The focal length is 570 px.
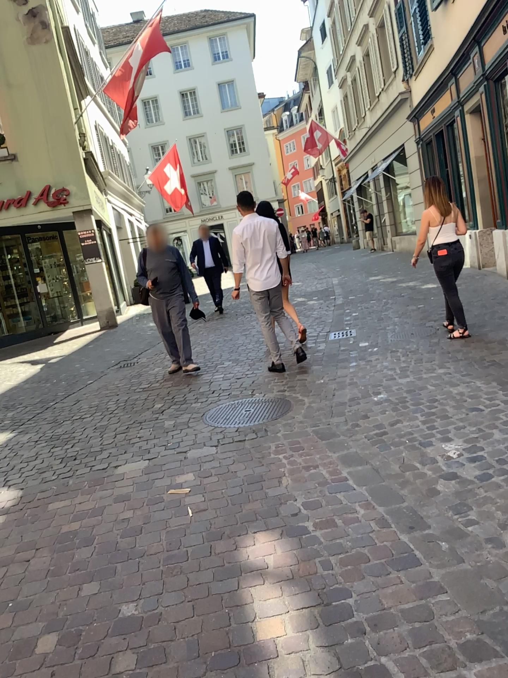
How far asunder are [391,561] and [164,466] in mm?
1751

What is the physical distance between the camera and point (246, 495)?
301 cm

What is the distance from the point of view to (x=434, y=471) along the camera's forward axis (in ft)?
9.68

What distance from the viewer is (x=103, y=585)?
239 cm

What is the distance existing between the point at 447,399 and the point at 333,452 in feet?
3.30

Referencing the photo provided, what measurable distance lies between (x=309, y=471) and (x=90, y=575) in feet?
4.24

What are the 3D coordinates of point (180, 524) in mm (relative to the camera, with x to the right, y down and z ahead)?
(-371, 926, 2807)

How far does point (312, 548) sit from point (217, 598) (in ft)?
1.55

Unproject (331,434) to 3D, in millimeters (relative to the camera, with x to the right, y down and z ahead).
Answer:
(499, 641, 3740)

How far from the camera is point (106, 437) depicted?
438cm

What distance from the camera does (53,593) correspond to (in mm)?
2395

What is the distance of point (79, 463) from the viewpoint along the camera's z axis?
3.92 meters

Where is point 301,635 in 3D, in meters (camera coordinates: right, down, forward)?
(0.16, 1.00, 1.90)

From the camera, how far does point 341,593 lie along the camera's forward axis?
2.10 meters

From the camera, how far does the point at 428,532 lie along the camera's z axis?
242 centimetres

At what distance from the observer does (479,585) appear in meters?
2.04
